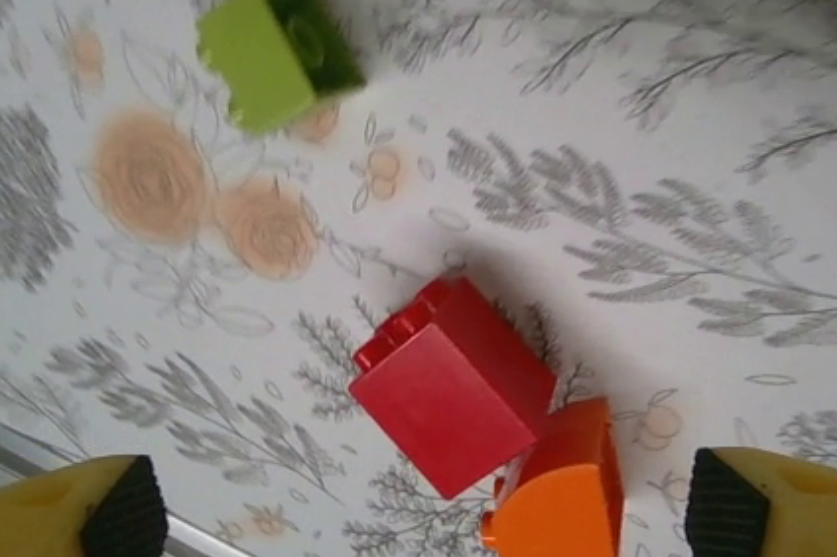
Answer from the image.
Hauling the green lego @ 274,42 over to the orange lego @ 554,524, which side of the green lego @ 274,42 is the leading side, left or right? right
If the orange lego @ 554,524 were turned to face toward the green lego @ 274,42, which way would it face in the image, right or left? left
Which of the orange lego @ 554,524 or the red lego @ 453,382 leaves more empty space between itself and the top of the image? the orange lego
